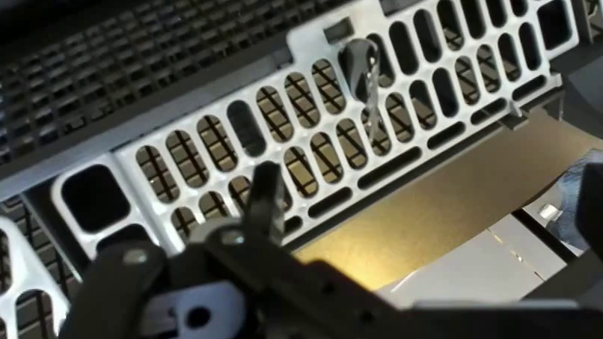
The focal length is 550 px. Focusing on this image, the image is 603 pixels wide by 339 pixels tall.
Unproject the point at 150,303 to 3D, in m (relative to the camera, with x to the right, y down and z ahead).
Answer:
(-0.028, 0.025, 0.105)

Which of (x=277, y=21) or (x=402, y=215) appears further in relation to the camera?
(x=402, y=215)

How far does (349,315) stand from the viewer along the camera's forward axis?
86 mm

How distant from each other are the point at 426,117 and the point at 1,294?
0.578ft

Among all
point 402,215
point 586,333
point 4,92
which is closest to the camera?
point 586,333

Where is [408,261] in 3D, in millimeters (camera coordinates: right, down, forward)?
(110, 94, 561)

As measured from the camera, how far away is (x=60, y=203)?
201mm

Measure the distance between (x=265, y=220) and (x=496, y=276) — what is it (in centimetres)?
167.8

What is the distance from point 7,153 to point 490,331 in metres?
0.192

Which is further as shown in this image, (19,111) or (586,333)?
(19,111)

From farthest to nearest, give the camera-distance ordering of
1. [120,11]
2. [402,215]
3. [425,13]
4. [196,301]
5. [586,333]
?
[402,215]
[120,11]
[425,13]
[196,301]
[586,333]

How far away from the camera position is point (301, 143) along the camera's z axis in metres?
0.216

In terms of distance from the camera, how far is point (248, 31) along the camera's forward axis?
9.13 inches

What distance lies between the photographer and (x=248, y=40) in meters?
0.228

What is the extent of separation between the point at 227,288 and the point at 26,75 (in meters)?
0.195

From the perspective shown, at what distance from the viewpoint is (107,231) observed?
0.677 ft

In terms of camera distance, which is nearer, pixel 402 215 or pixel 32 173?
pixel 32 173

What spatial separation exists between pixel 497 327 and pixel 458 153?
6.19 inches

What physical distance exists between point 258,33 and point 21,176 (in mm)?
104

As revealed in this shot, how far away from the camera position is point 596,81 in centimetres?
23.9

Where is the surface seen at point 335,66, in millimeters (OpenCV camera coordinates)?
(14, -40, 213)

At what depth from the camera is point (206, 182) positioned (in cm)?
21.1

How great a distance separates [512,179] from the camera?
569 mm
